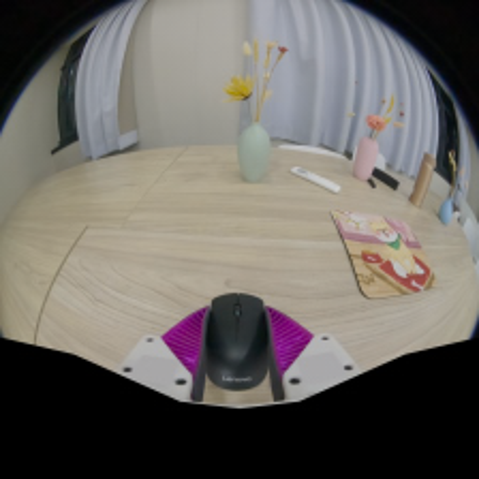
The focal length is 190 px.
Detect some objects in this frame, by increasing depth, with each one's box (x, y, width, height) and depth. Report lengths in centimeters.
cartoon mouse pad: [331, 210, 103, 87], 25.8 cm
yellow flower: [225, 75, 29, 28], 26.6 cm
light green vase: [237, 122, 35, 60], 34.4 cm
pink vase: [353, 137, 25, 43], 42.7 cm
white remote control: [291, 167, 49, 25], 45.8 cm

